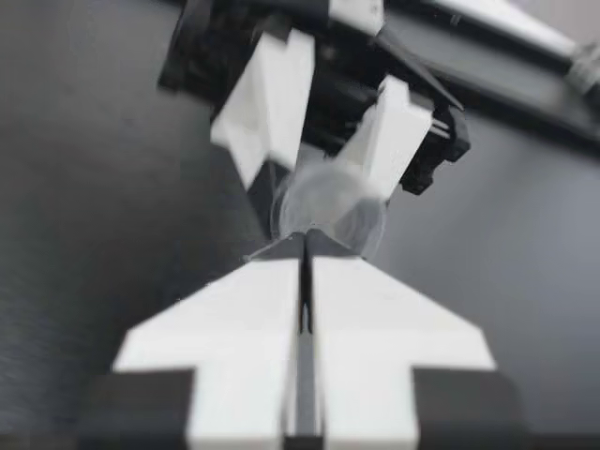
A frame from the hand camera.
please estimate depth for the surface at (43, 201)
In cm, please. Answer: About 36.5cm.
please estimate depth for the surface at (152, 310)
In cm, please. Answer: About 34.2cm.
How much is the distance from the surface at (136, 22) to the surface at (152, 310)? In cm, please. Answer: About 29.2cm.
